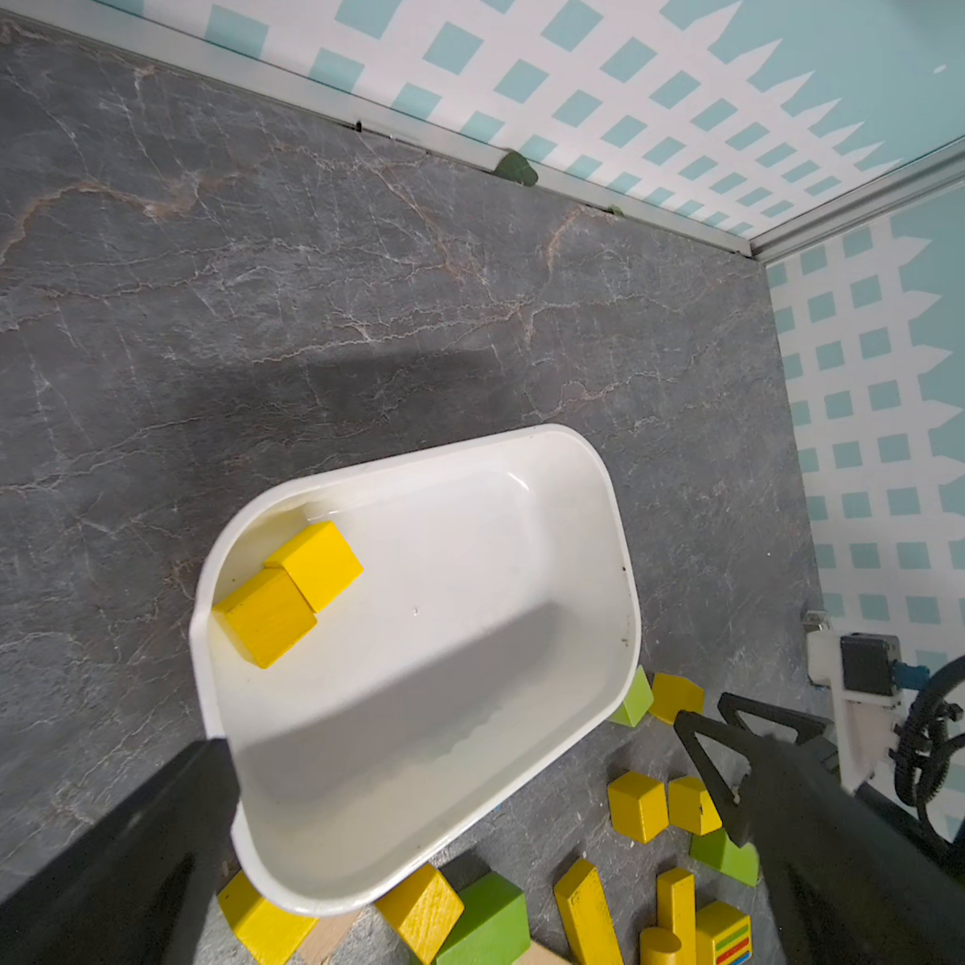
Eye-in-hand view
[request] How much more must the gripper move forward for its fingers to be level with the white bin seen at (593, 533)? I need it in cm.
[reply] about 23.4 centimetres
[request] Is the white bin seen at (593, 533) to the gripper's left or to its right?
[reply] right
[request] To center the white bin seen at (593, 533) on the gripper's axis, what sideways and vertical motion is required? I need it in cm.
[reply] 7.1 centimetres right, 10.6 centimetres down
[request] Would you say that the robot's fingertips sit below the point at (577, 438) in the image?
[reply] yes
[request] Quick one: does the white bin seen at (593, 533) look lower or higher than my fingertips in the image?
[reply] higher
